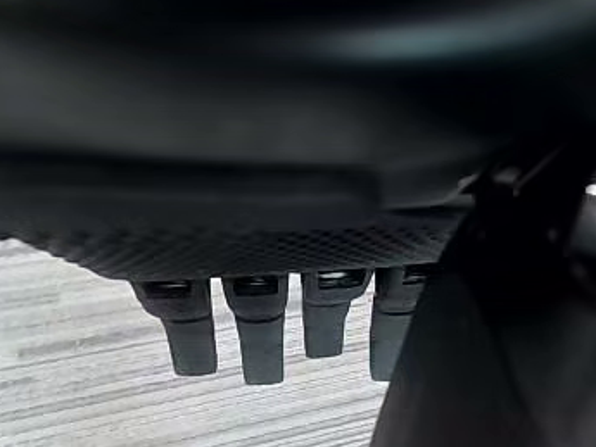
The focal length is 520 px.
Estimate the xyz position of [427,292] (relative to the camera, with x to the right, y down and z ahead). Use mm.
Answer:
(16, 8, 64)

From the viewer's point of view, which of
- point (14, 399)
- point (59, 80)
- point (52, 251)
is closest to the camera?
point (59, 80)

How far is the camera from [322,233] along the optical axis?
0.244 feet

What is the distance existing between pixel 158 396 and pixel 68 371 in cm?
9.9

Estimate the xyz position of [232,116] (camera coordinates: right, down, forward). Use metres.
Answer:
(-0.007, -0.011, 0.059)

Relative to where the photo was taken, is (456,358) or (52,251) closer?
(456,358)

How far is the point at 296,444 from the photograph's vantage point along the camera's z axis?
1.807 feet

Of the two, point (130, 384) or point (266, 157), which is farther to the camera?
point (130, 384)

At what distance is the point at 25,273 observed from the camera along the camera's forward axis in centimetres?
58.3

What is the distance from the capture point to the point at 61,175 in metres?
0.06

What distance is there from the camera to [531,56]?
56 mm

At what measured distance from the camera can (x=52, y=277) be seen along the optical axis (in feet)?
1.92

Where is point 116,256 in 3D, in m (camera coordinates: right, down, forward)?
(-0.028, 0.005, 0.082)

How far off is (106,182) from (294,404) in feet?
1.80

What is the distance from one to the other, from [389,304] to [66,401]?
0.51 m

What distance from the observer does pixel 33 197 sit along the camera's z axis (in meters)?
0.07

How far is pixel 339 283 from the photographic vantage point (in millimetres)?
124

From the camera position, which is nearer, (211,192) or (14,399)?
(211,192)

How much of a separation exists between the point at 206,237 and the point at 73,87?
0.03 m

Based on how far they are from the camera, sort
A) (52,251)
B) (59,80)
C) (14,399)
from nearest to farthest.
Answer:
(59,80) → (52,251) → (14,399)

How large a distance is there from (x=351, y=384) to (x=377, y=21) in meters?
0.58

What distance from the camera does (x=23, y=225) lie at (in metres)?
0.07
